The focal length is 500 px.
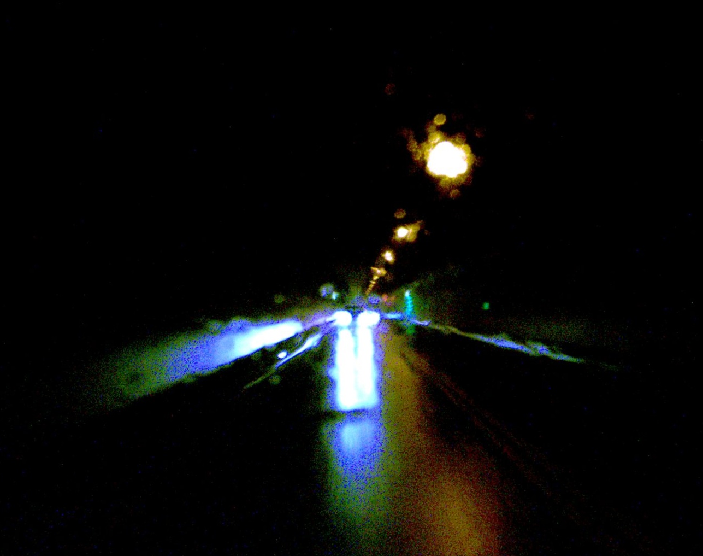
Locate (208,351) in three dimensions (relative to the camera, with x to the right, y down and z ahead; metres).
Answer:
(-3.24, 1.65, 11.21)

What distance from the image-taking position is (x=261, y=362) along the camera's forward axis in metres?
13.9

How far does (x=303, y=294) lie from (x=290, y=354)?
15.9 m

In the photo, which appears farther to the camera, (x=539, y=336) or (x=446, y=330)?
(x=446, y=330)

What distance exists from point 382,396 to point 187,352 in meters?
4.07

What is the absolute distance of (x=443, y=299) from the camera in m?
40.5

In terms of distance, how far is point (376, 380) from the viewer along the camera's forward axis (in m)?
10.9

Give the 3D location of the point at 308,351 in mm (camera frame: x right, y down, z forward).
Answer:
(-1584, 2720, 18233)

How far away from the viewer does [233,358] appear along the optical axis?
43.4 ft

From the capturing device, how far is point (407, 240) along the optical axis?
26.0m

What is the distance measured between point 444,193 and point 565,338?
20.3ft

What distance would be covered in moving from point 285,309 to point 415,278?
112 feet

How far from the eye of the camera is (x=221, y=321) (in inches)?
505

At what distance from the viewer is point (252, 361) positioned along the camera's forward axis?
46.7 feet

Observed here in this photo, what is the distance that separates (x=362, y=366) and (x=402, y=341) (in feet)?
28.6

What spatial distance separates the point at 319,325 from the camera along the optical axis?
39.7 meters

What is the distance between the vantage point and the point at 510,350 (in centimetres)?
1653

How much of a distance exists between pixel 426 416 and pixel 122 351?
15.2 ft

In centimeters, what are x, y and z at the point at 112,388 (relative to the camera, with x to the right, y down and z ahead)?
(-336, 155, 694)
